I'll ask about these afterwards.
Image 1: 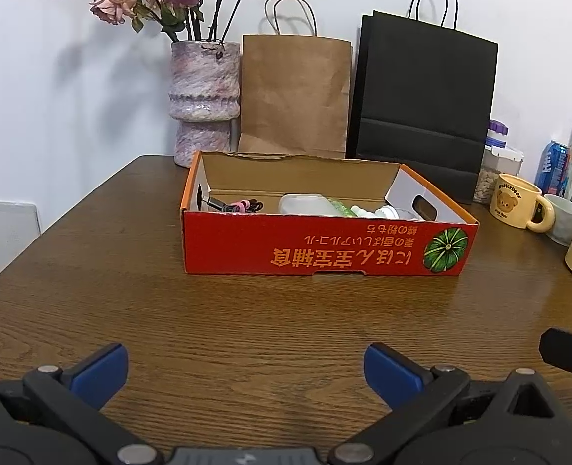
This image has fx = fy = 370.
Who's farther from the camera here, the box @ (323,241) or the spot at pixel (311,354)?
the box @ (323,241)
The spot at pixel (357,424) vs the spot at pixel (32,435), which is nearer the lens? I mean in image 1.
the spot at pixel (32,435)
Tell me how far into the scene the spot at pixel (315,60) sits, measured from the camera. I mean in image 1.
64.9cm
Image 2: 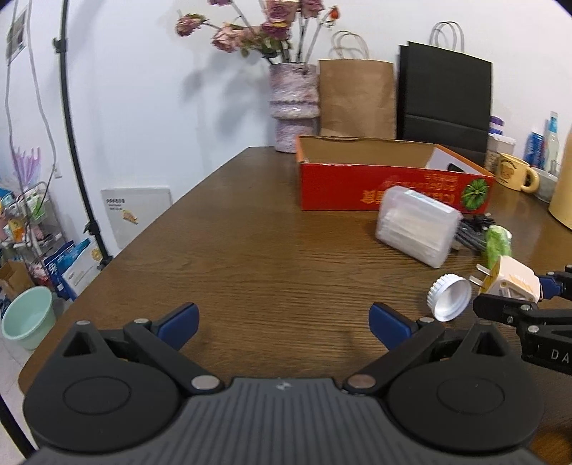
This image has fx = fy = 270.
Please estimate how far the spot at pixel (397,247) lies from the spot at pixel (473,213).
22.1cm
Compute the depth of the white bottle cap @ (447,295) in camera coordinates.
19.6cm
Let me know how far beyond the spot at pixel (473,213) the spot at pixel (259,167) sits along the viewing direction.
20.4cm
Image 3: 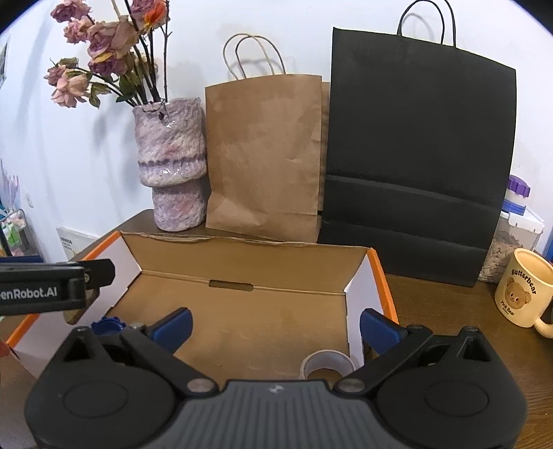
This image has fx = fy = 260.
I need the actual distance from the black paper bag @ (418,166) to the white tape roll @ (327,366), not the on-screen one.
25.6cm
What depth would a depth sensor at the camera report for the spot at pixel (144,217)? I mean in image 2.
105.8cm
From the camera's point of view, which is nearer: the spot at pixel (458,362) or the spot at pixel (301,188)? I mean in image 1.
the spot at pixel (458,362)
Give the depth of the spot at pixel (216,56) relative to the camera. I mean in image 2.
68.4cm
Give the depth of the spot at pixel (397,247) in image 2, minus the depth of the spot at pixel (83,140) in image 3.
-29.6cm
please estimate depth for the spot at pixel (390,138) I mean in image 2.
65.2cm
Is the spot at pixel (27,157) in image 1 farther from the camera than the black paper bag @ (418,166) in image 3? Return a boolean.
true
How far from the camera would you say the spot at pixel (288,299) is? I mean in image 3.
30.8cm
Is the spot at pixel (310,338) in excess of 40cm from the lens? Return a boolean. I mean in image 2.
false
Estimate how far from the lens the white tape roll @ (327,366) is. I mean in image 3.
22.0cm
